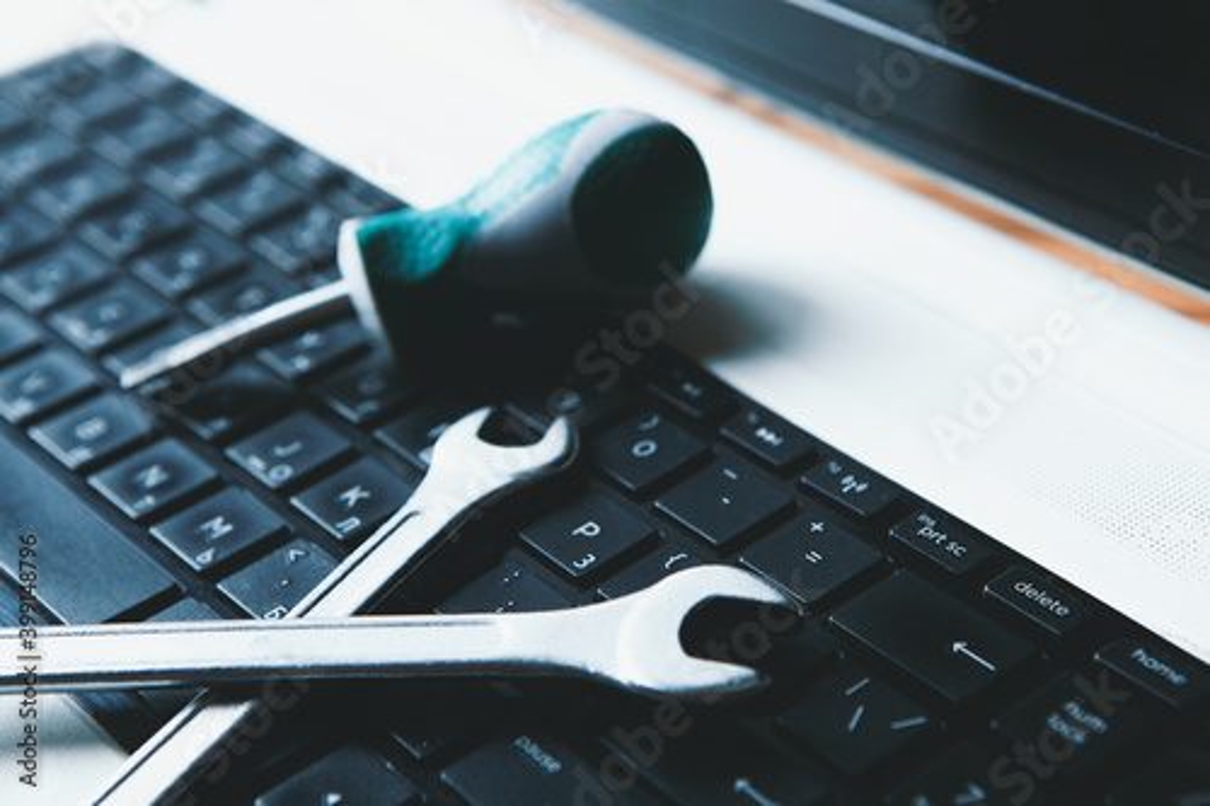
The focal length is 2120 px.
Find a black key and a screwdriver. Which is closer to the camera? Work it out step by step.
Black key: pixel (932, 637), depth ~ 32.1 cm
Screwdriver: pixel (504, 240), depth ~ 38.8 cm
Comparison: 32.1 < 38.8
Closer to the camera: black key
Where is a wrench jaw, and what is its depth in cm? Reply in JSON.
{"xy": [664, 642], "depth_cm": 31.2}
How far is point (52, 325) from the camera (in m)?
0.418
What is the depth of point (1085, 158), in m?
0.401
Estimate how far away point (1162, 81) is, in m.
0.379
